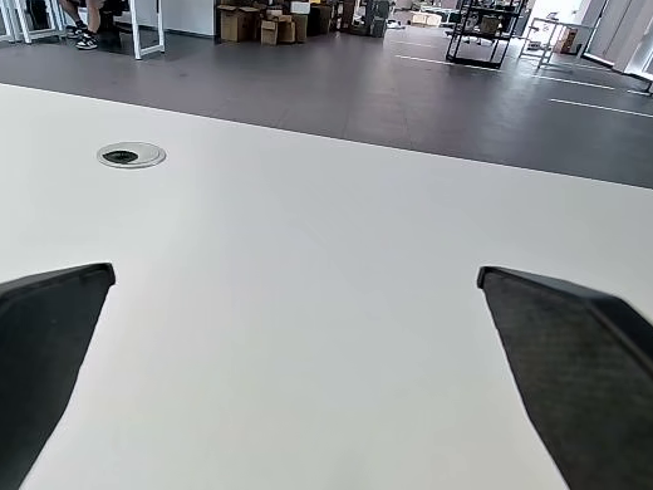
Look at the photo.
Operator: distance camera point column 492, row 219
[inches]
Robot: Approximately 13.4 inches.
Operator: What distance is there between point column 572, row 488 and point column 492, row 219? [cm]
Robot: Approximately 29.4 centimetres.
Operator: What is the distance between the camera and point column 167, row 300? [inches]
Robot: Approximately 8.0 inches.
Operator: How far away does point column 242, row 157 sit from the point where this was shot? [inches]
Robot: Approximately 14.8 inches.
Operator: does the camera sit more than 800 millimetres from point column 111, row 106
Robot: No.
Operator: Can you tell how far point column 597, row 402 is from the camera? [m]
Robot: Approximately 0.065 metres.
